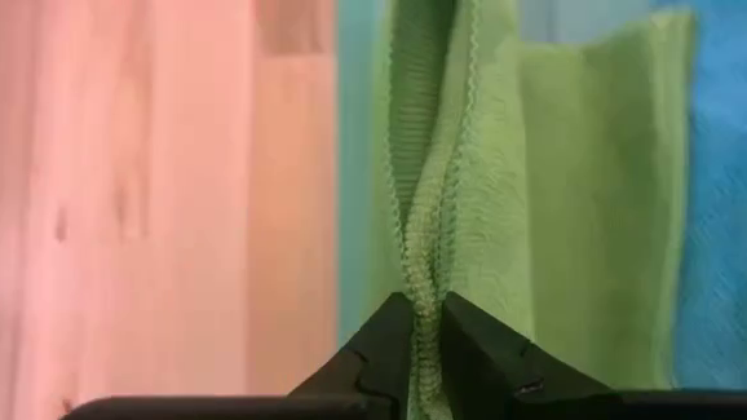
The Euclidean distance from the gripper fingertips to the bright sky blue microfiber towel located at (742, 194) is 0.108 metres.
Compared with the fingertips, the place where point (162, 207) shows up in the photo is higher.
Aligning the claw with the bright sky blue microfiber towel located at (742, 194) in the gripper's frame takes 0.102 metres right and 0.022 metres up.
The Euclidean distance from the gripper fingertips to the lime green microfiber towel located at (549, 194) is 0.067 metres.
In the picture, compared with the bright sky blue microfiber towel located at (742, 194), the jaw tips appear lower.
